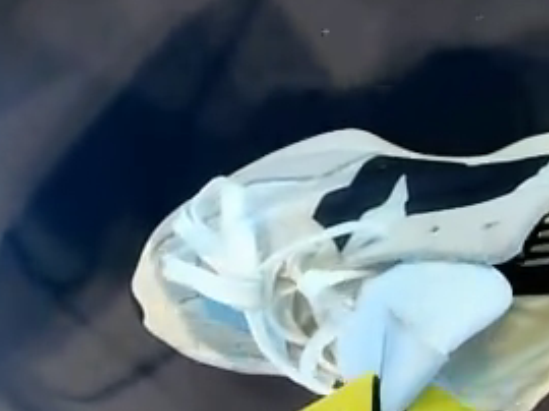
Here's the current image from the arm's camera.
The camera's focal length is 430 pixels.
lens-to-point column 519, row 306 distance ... 16.1cm
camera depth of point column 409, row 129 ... 20.6cm
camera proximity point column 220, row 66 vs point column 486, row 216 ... point column 486, row 216
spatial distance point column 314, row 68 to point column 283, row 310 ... 13.5cm
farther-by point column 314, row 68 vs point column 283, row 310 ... 8.4cm
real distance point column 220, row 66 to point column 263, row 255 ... 13.3cm
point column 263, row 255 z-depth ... 14.3cm
